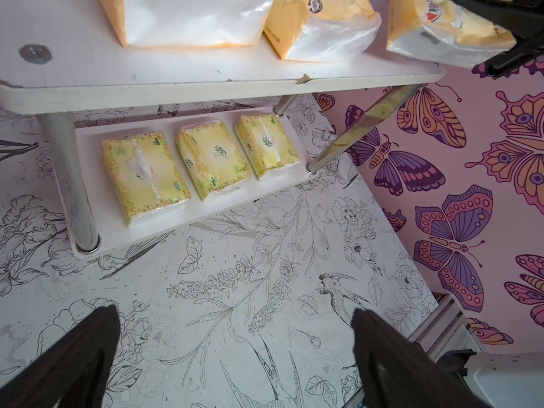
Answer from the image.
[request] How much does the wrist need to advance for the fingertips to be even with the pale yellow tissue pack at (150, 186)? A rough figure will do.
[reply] 0.25 meters
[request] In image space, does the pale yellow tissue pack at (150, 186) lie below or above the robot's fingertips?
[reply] above
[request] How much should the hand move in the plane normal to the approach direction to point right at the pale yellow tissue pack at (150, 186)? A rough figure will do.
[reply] 0.12 meters left and 0.08 meters down
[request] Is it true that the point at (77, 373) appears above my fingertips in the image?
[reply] no
